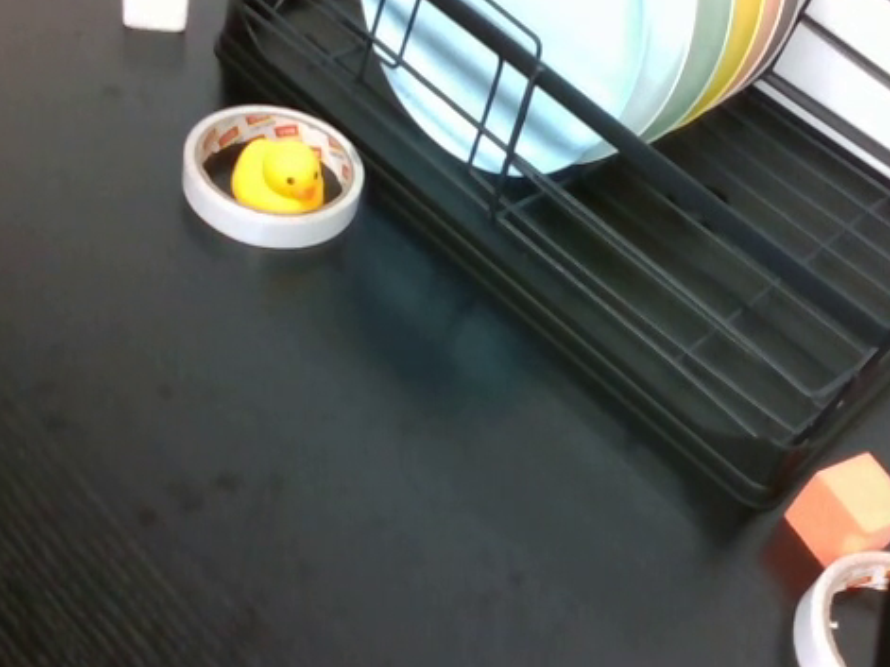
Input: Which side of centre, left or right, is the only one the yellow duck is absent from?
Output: right
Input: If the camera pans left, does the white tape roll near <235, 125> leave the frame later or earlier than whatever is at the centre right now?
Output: later
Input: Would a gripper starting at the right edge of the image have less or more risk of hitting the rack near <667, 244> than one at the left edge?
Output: more
